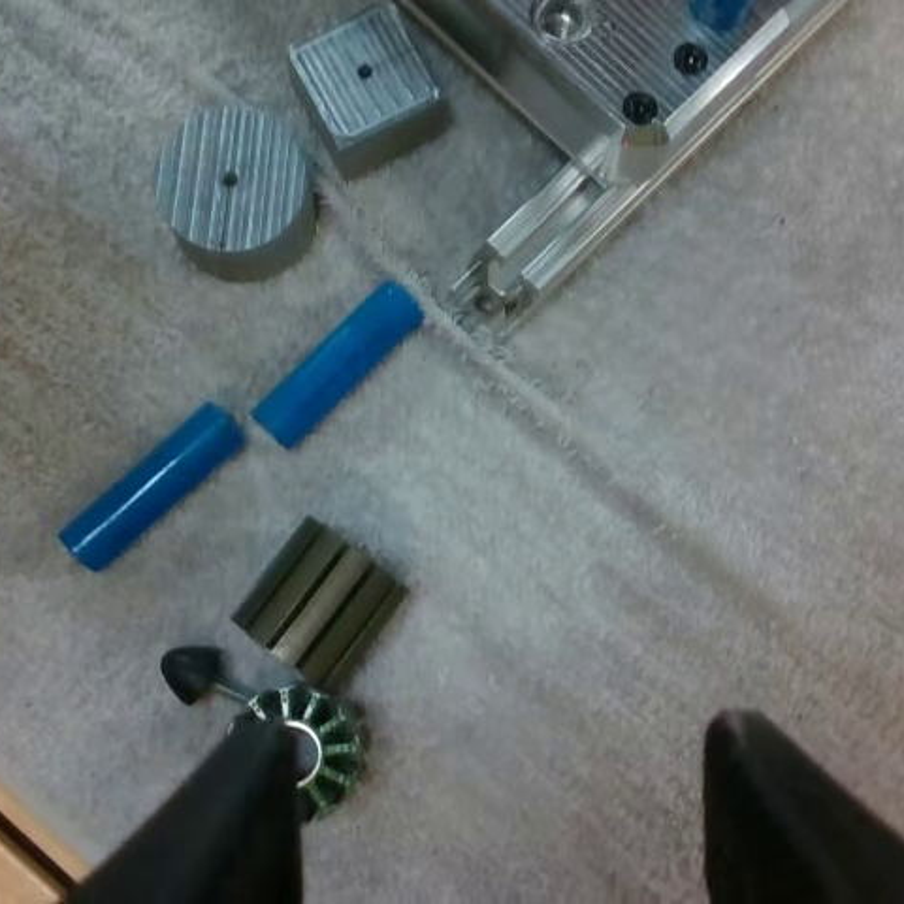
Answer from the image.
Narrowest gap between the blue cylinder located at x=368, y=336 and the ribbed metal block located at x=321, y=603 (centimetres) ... 3
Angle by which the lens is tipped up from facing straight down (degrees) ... 10
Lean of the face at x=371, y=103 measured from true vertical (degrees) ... 88
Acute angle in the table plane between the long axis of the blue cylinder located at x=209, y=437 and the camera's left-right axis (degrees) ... 43
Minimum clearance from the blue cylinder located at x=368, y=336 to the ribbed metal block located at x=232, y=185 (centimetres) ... 3
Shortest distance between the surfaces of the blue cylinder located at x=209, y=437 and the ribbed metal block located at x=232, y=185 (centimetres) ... 4
